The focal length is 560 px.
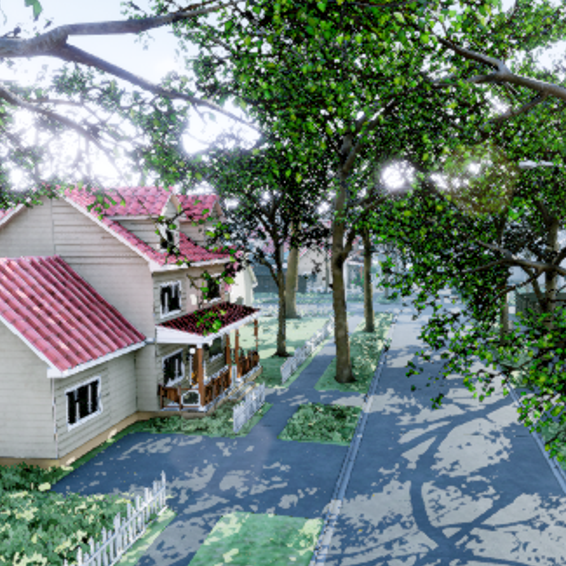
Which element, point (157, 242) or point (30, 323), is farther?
point (157, 242)

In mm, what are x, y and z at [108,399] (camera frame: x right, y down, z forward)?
(-6265, 4359, 21836)

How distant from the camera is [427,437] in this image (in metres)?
20.5

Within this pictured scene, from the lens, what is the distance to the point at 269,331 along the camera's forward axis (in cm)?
4485

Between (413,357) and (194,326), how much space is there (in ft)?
51.6

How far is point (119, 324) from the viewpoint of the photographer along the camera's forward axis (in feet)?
74.8

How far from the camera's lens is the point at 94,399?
830 inches

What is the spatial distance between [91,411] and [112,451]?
1.65 m

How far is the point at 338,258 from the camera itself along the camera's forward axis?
2777cm

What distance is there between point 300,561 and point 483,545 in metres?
4.50

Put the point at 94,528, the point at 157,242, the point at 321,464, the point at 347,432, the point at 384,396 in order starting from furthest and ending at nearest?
1. the point at 384,396
2. the point at 157,242
3. the point at 347,432
4. the point at 321,464
5. the point at 94,528

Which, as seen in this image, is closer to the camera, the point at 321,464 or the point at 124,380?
the point at 321,464

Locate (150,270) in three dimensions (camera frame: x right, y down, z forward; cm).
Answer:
(-499, -44, 2289)

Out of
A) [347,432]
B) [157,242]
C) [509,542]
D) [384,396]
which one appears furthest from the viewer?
[384,396]

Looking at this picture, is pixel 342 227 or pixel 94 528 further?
pixel 342 227

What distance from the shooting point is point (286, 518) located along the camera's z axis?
15173 millimetres

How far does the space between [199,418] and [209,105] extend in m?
16.8

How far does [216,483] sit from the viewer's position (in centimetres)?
1751

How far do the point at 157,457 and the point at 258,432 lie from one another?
3.91 metres

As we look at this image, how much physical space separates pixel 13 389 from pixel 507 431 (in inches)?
687

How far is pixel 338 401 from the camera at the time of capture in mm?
25491

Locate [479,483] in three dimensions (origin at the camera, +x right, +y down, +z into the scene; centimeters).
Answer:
(612, 623, 1642)

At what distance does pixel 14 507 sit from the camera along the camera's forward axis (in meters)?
16.2
